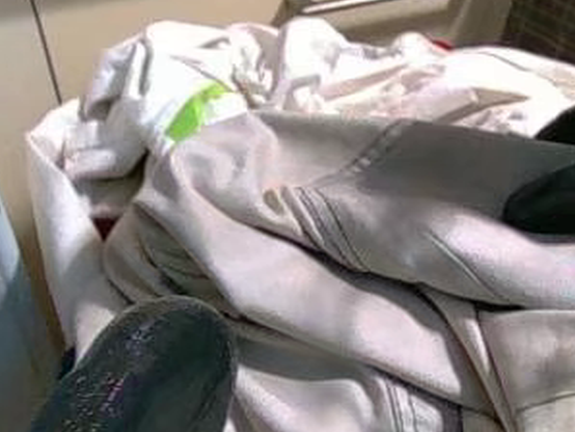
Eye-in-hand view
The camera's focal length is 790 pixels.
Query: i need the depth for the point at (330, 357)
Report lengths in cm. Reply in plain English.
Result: Relative to the camera, the point at (330, 357) sits at a depth of 28.5 cm.
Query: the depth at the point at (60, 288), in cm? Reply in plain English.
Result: In this image, the depth of the point at (60, 288) is roughly 35.7 cm.
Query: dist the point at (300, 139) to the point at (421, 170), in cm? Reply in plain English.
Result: From the point at (300, 139) to the point at (421, 170) it is 5.4 cm.
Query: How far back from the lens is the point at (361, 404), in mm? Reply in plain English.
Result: Along the camera's viewing axis, the point at (361, 404) is 277 mm out.
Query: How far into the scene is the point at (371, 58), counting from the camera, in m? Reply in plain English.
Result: From the viewpoint of this photo, the point at (371, 58) is 0.534 m away.
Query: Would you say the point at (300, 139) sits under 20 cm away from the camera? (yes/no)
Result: no
